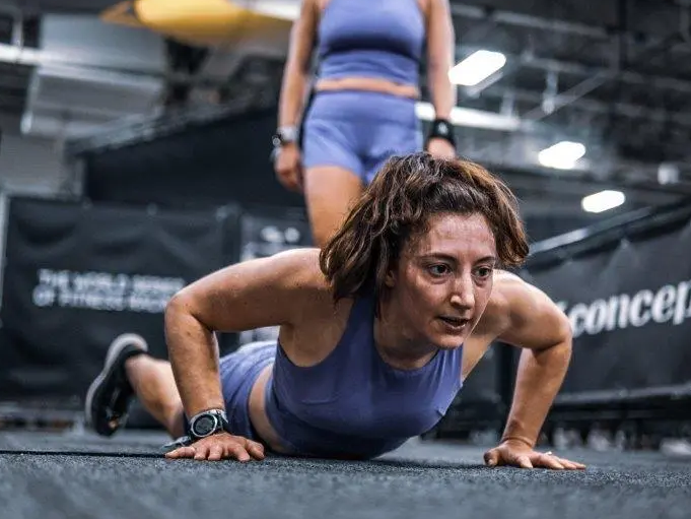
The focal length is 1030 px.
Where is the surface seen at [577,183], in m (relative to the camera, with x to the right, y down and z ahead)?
(3.11, -1.02, 13.84)

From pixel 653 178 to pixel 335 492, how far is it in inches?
528

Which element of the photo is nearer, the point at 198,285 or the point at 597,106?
the point at 198,285

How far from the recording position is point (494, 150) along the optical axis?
1419 cm

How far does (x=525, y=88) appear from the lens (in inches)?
504

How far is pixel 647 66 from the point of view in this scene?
37.9 feet

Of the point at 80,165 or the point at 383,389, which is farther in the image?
the point at 80,165

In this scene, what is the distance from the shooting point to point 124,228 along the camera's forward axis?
4.66 m

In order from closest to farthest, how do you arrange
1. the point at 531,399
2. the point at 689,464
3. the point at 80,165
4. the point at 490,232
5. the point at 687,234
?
the point at 490,232, the point at 531,399, the point at 689,464, the point at 687,234, the point at 80,165

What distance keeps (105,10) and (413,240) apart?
21.9 feet

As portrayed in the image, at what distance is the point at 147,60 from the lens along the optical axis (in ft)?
31.5

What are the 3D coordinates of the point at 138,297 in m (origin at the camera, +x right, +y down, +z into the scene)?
(-0.93, 0.17, 4.62)

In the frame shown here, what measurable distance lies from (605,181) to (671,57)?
6.49ft

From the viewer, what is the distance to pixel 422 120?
11138 millimetres

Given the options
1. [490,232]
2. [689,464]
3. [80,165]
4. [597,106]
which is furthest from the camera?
[597,106]

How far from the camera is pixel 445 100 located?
2.67 m

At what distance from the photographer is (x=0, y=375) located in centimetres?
446

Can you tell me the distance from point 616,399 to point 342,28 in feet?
5.98

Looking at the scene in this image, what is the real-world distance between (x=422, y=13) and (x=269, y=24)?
5.41 metres

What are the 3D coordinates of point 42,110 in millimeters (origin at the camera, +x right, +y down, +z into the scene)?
(-3505, -1723, 11849)

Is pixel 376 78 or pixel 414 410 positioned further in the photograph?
pixel 376 78

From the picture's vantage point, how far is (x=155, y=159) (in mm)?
6760

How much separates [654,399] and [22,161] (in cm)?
1155
